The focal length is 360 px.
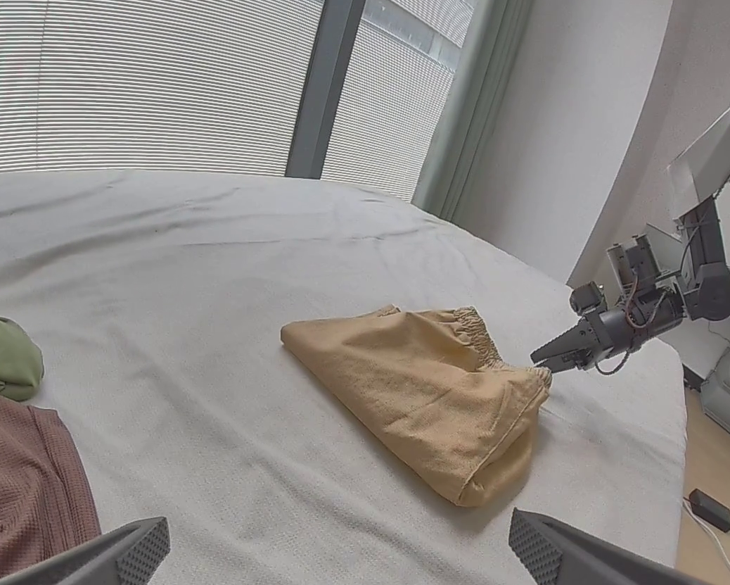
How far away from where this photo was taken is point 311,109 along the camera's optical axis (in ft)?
4.76

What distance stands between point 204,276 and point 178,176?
708mm

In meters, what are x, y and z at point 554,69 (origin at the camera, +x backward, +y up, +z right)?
(-1.784, 1.261, 1.066)

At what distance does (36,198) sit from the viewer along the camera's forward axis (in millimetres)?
580

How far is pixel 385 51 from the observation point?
1.50 metres

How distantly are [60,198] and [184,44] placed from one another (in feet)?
2.50

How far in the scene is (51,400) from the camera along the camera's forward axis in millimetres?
229

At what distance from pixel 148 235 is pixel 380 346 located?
17.18 inches

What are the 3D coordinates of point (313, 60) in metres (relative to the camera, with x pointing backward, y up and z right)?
(-1.401, 0.976, -0.198)

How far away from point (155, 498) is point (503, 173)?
7.406 ft

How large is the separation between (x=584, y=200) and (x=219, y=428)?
2138mm

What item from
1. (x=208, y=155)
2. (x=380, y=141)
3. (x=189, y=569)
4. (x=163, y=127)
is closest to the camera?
(x=189, y=569)

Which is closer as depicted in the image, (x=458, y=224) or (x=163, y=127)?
(x=163, y=127)

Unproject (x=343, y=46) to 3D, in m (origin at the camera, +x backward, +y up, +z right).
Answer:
(-1.328, 0.986, -0.069)

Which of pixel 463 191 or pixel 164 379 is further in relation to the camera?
pixel 463 191

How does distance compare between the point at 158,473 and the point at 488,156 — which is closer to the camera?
the point at 158,473

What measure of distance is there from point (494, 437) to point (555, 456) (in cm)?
14.0

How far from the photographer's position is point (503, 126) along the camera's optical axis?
79.16 inches

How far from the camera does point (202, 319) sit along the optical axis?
1.296ft

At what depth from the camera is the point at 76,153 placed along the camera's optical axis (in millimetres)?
923

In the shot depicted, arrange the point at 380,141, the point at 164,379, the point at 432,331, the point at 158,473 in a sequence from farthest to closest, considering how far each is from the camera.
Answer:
the point at 380,141 → the point at 432,331 → the point at 164,379 → the point at 158,473

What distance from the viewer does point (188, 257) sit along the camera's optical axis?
1.700 ft

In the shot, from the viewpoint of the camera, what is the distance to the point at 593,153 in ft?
5.77
